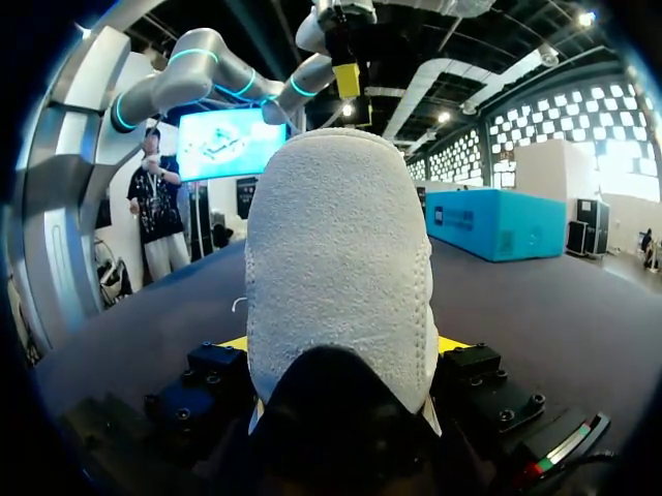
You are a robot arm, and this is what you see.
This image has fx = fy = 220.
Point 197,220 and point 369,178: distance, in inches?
About 106.7 in.
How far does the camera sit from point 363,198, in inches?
About 2.3 in.
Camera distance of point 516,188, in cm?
About 422.4 cm.
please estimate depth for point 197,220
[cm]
About 210.3 cm.
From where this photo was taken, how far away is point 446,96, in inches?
About 182.7 in.
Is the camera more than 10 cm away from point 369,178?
Nope.
